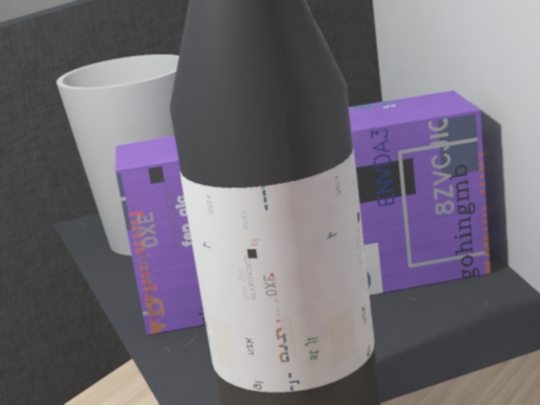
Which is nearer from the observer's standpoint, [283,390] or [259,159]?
[259,159]

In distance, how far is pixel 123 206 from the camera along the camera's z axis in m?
0.472

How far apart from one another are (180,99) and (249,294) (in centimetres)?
6.8

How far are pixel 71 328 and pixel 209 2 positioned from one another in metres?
0.570

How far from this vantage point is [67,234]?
63.9 centimetres

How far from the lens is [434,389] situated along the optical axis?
0.417m

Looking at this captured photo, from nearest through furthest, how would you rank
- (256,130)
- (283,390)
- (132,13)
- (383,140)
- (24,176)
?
(256,130)
(283,390)
(383,140)
(24,176)
(132,13)

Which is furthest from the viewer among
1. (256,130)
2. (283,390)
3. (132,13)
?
(132,13)

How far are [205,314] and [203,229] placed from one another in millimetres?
38

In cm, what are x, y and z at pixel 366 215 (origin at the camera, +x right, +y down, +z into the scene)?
(4.6, 0.6, 49.0)

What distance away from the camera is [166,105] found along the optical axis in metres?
0.561

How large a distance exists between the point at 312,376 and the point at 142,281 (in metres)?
0.155

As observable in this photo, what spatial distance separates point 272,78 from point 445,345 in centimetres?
18.1

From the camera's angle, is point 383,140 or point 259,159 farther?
point 383,140

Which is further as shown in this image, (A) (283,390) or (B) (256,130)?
(A) (283,390)

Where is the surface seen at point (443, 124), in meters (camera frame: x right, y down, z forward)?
(0.081, -0.036, 0.480)

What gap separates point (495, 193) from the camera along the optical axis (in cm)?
51.4

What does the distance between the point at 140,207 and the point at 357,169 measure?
0.336 feet

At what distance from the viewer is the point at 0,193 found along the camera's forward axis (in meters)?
0.774

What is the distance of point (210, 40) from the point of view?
1.057 feet

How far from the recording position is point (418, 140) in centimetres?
48.1

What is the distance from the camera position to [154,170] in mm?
468

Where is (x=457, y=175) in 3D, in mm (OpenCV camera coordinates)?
(89, -13, 489)
